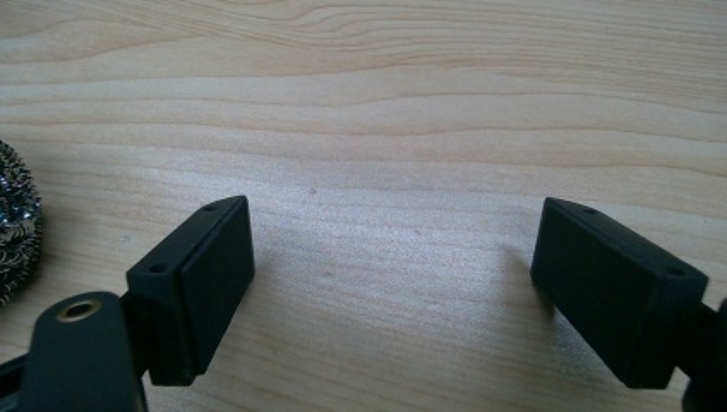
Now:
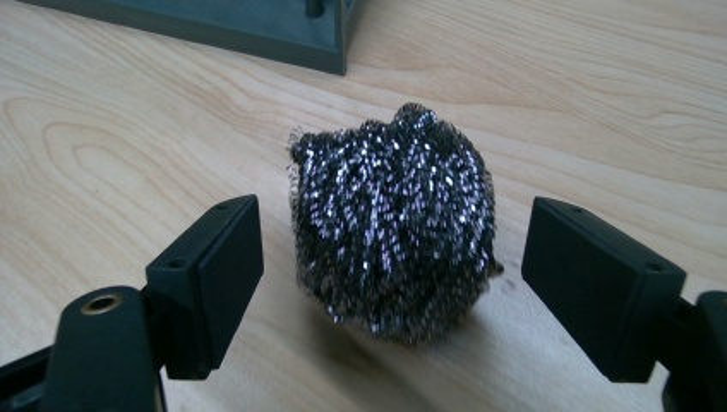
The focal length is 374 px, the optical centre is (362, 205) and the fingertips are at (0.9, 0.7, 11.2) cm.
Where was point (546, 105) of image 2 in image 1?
[187, 33]
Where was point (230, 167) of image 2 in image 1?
out of view
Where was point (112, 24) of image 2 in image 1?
out of view
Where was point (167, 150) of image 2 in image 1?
out of view
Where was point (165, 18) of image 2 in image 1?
out of view
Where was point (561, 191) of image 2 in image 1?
[195, 119]
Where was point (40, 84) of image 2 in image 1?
out of view
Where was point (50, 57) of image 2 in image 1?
out of view
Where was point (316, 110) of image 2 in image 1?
out of view
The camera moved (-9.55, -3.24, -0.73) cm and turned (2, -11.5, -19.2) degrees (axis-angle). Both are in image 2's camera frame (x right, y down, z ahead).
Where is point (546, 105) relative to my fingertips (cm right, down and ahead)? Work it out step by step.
Same point in image 1: (187, 33)
Lens distortion: small
Corrected for the turn = (187, 33) rotated by (-2, 11.5, 19.2) degrees = (330, 25)
Disparity in x = 330 - 546 = -216 px
Pixels from centre = 330 - 362 = -32 px
Depth = (focal length * move right - pixels from centre * move ahead) / disparity = (374 * (-9.55) - (-32) * (-0.73)) / (-216) = (-3571.7 - 23.36) / (-216) = -3595.06 / (-216) = 16.6 cm
Right of the camera = (x - centre x) * depth / focal length = (546 - 362) * 16.6 / 374 = 8.2 cm
Down from the camera = (y - centre y) * depth / focal length = (105 - 205) * 16.6 / 374 = -4.4 cm
From the fingertips = (right, down, depth) - fingertips = (8.2, -4.4, 16.6) - (0.9, 0.7, 11.2) = (7.3, -5.1, 5.4) cm
Between the fingers? no
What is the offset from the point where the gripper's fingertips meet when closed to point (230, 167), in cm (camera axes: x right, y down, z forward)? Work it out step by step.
Same point in image 1: out of view, so can't triangulate
Depth: about 15.1 cm
Right of the camera = (x - centre x) * depth / focal length = (230 - 362) * 15.1 / 374 = -5.3 cm
Down from the camera = (y - centre y) * depth / focal length = (167 - 205) * 15.1 / 374 = -1.5 cm
From the fingertips = (right, down, depth) - fingertips = (-5.3, -1.5, 15.1) - (0.9, 0.7, 11.2) = (-6.2, -2.2, 3.9) cm
Between the fingers? no
